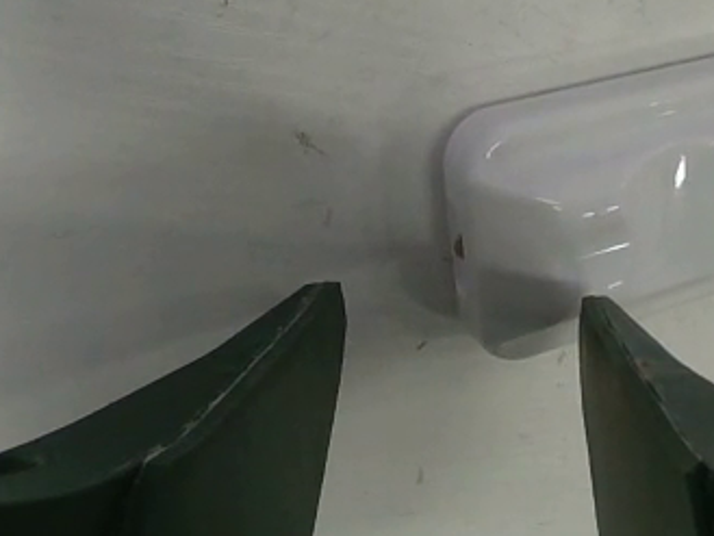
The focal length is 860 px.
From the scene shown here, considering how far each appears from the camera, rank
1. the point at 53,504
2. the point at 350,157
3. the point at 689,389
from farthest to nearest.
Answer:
the point at 350,157
the point at 689,389
the point at 53,504

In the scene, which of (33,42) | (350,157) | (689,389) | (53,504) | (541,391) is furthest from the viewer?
(541,391)

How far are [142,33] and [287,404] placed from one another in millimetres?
59

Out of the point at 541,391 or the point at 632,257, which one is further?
the point at 541,391

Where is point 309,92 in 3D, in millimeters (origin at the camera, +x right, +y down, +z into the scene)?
(-8, -29, 142)

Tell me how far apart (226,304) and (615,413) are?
76 millimetres

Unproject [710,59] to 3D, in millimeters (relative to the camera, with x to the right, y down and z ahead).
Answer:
(69, -41, 157)

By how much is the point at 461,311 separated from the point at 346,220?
29mm

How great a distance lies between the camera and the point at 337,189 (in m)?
0.152

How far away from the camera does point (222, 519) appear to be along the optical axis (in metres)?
0.091

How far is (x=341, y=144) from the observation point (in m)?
0.148

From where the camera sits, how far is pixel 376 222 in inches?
6.16

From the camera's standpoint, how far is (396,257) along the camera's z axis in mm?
161

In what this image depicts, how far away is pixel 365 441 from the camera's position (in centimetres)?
17.8

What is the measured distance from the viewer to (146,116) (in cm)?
13.6

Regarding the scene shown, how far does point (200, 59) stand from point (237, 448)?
0.215 feet

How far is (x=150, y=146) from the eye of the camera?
139 mm

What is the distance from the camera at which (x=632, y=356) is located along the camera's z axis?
4.19 inches

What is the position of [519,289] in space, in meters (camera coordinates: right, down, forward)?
(0.029, 0.004, 0.149)

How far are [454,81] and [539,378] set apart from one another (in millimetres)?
72

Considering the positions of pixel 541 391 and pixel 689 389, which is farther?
pixel 541 391

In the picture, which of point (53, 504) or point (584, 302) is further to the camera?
point (584, 302)

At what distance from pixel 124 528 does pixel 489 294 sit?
3.65 inches
